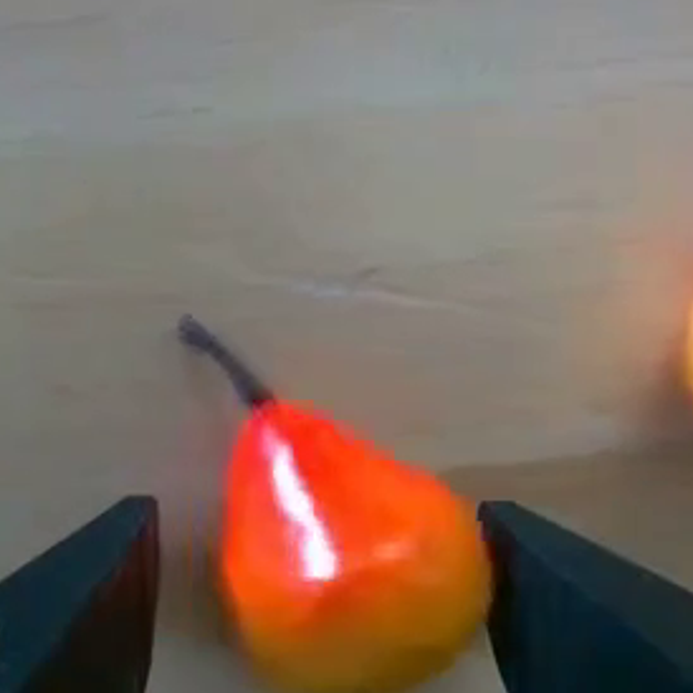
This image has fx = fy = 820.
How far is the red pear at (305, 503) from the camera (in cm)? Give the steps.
Actual span: about 2.7 cm
Endpoints: (220, 516), (446, 484)
Apparent span = sqrt((446 - 220)^2 + (516 - 484)^2) = 228 px
Distance = focal length * actual span / apparent span = 820 * 2.7 / 228 = 9.7 cm
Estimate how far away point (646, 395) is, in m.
0.117
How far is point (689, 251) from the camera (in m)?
0.114
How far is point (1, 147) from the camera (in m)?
0.101
